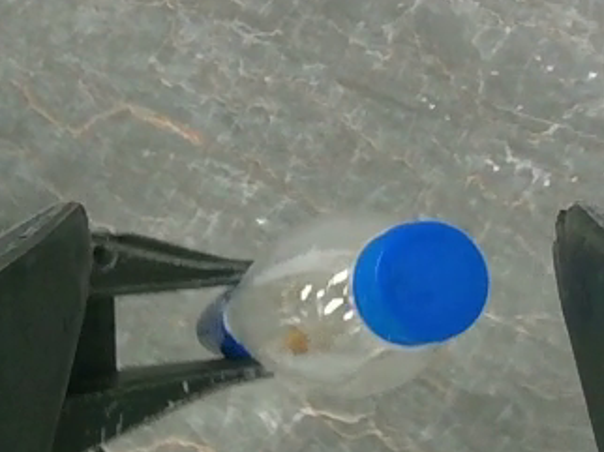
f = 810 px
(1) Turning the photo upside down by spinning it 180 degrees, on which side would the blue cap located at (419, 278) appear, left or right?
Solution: Left.
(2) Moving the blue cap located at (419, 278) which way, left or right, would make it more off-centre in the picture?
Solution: Right.
